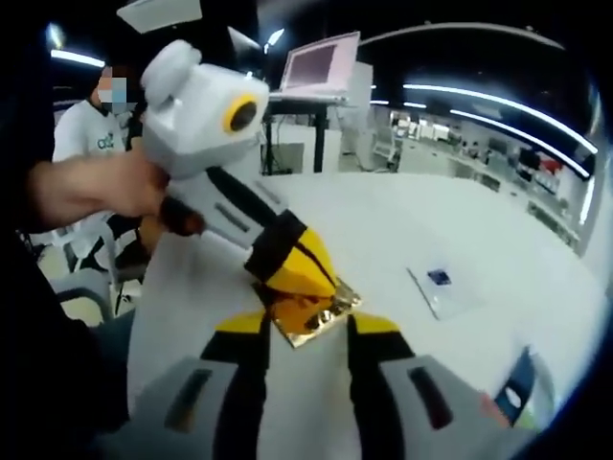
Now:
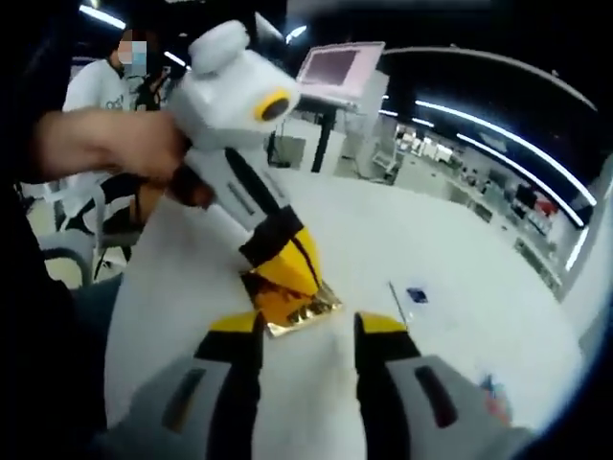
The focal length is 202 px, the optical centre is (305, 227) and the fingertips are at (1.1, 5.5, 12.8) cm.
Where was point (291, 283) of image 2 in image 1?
[305, 289]
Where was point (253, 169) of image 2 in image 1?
[242, 182]
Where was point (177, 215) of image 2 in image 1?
[181, 241]
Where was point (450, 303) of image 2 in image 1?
[473, 280]
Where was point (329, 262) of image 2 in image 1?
[341, 259]
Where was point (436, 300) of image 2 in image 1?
[458, 279]
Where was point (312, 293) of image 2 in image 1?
[330, 294]
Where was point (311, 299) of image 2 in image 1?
[331, 300]
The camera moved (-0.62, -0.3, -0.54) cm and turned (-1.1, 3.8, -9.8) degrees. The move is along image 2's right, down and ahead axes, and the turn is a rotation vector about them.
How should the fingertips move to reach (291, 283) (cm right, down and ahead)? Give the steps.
In image 1: (305, 289)
Lens distortion: small
Without the rotation = (305, 289) rotated by (1.1, -3.8, 9.8) degrees = (281, 283)
Disparity in x = 281 - 291 = -10 px
Pixels from centre = 281 - 305 = -24 px
Depth = (focal length * move right - pixels from centre * move ahead) / disparity = (202 * (-0.62) - (-24) * (-0.54)) / (-10) = (-125.24 - 12.96) / (-10) = -138.2 / (-10) = 13.8 cm
Right of the camera = (x - centre x) * depth / focal length = (291 - 305) * 13.8 / 202 = -1.0 cm
Down from the camera = (y - centre y) * depth / focal length = (283 - 227) * 13.8 / 202 = 3.8 cm
From the fingertips = (right, down, depth) - fingertips = (-1.0, 3.8, 13.8) - (1.1, 5.5, 12.8) = (-2.1, -1.7, 1.0) cm
Would closing now pinch that exact spot? maybe
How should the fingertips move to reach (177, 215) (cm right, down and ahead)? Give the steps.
In image 1: (181, 241)
Lens distortion: too large to triangulate
Estimated depth: about 19.3 cm
Right of the camera: about -14.3 cm
Down from the camera: about -1.4 cm
From the fingertips = (right, down, depth) - fingertips = (-14.3, -1.4, 19.3) - (1.1, 5.5, 12.8) = (-15.4, -6.9, 6.5) cm
Would closing now pinch that exact spot? no
